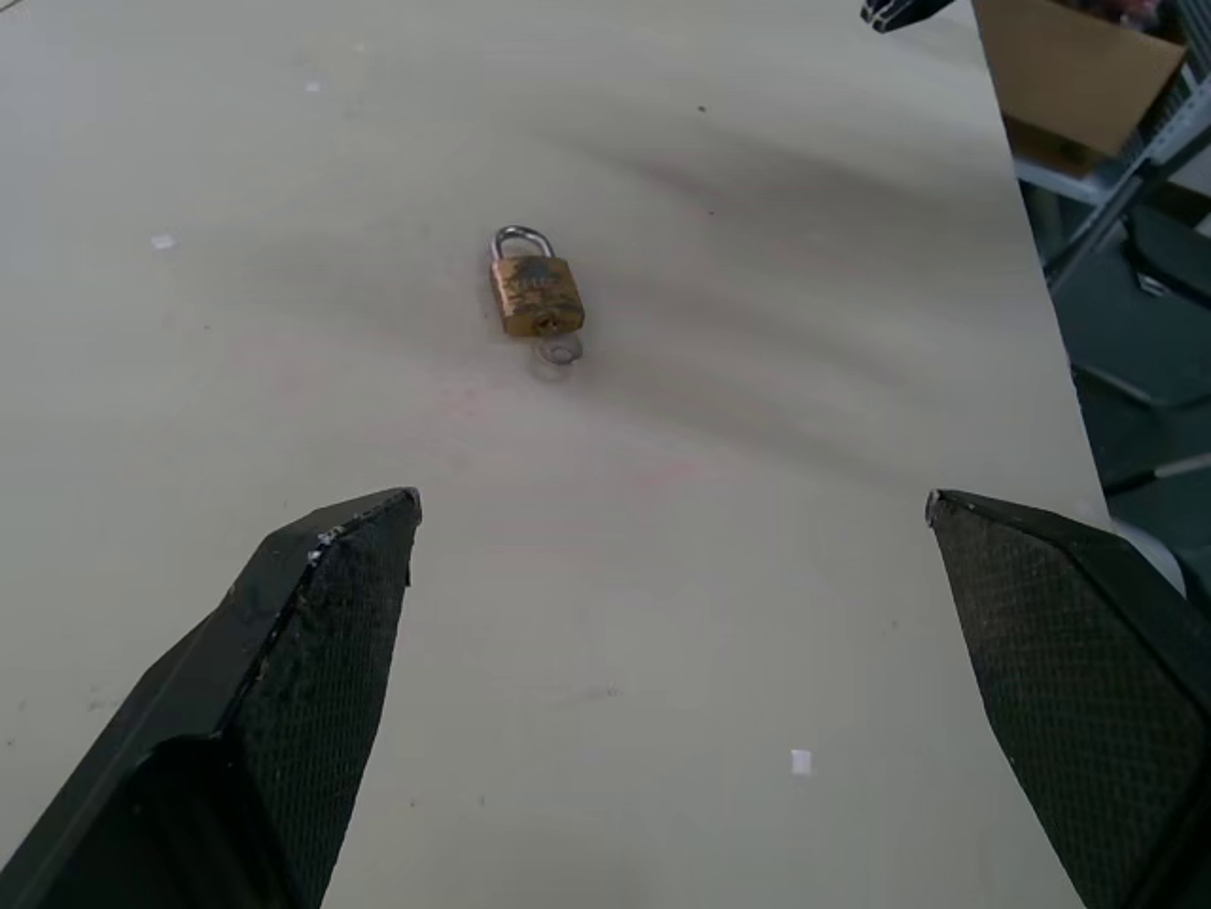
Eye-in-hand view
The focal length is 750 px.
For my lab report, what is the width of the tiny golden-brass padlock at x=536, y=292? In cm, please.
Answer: 2.3 centimetres
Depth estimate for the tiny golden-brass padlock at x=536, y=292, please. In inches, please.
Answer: 8.0 inches
